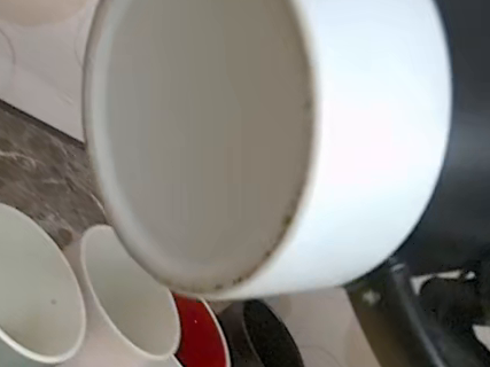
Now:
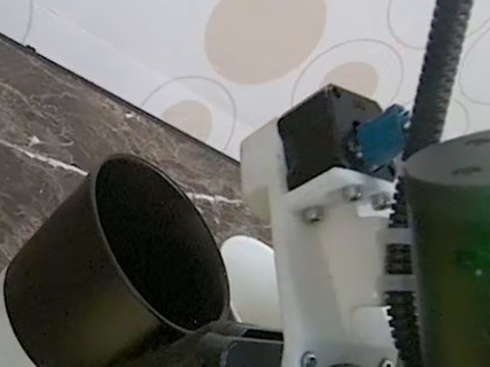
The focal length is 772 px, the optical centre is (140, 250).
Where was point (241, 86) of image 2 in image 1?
[19, 29]
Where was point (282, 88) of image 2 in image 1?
[66, 33]
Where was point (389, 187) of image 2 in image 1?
moved
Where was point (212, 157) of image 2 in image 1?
out of view
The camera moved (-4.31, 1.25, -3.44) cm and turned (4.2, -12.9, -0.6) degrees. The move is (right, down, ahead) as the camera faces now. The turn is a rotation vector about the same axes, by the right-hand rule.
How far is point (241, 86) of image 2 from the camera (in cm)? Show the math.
Same point in image 1: (19, 29)
Lens distortion: small, but non-square pixels can throw off triangulation
Estimated depth ≈ 69.8 cm
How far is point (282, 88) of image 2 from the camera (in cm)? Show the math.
Same point in image 1: (66, 33)
Lens distortion: small, but non-square pixels can throw off triangulation
Estimated depth ≈ 70.9 cm
